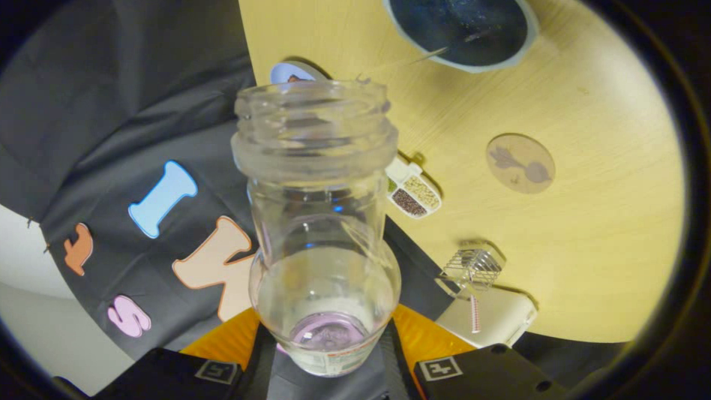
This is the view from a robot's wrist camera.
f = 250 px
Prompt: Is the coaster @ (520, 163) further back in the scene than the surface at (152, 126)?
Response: nope

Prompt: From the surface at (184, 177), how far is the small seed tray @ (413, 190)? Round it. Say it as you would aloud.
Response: sixty-eight centimetres

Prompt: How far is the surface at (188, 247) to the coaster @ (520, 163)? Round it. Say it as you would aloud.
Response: eighty-two centimetres

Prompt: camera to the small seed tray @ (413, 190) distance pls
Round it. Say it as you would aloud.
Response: forty-one centimetres

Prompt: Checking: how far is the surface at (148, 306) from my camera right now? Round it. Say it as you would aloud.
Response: fifty-six centimetres

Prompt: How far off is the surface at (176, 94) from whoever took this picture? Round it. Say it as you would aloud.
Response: sixty-five centimetres

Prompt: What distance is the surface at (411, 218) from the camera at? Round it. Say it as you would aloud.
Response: fifty-two centimetres

